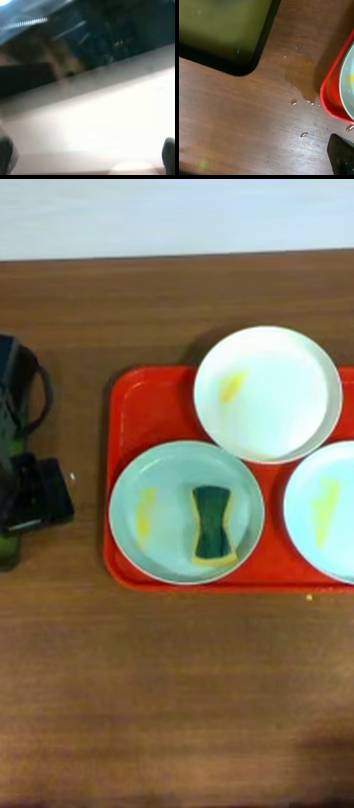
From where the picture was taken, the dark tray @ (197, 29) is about 0.217 meters away.
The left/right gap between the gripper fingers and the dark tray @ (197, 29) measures 0.074 meters left.
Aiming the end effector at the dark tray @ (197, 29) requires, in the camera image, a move up.
